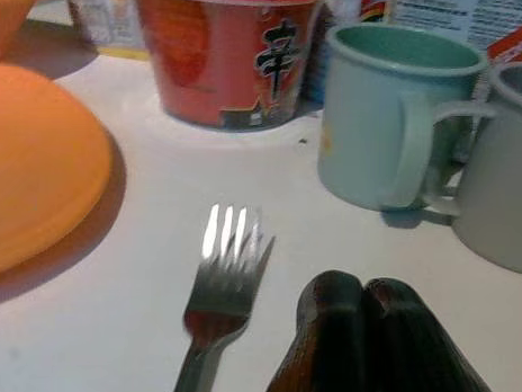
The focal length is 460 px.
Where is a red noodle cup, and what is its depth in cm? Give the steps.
Location: (232, 53)
Opposite edges: (151, 61), (306, 61)
Size in pixels = 306 − 151 = 155 px
Real size ≈ 10.4 cm
Distance = focal length × real size / size in pixels = 460 × 10.4 / 155 = 30.9 cm
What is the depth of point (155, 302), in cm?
18.7
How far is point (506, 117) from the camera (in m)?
0.20
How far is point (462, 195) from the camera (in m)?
0.24
